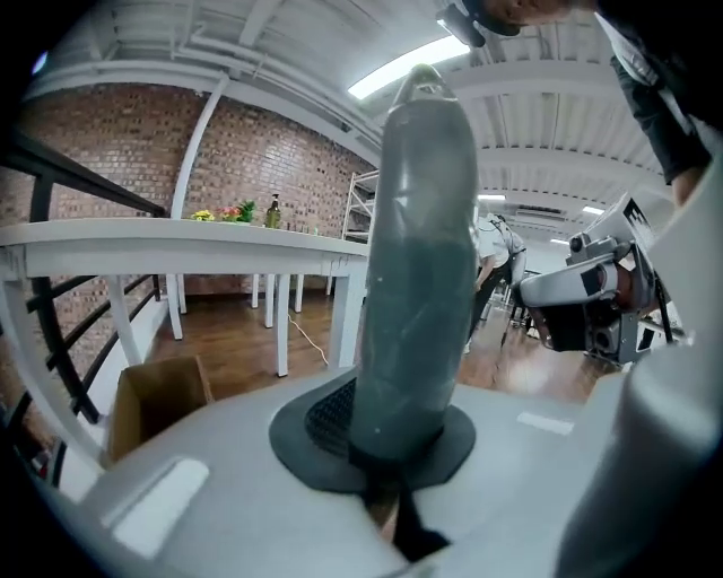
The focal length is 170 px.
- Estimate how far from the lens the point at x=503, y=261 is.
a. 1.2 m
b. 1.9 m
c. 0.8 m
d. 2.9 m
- a. 1.2 m
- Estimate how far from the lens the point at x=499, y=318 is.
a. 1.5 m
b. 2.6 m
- b. 2.6 m
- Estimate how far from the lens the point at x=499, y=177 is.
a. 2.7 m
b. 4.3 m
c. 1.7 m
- a. 2.7 m
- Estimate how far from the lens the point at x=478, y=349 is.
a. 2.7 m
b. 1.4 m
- b. 1.4 m
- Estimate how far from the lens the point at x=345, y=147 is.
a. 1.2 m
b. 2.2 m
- b. 2.2 m
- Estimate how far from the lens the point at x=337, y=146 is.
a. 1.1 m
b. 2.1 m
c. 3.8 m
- b. 2.1 m
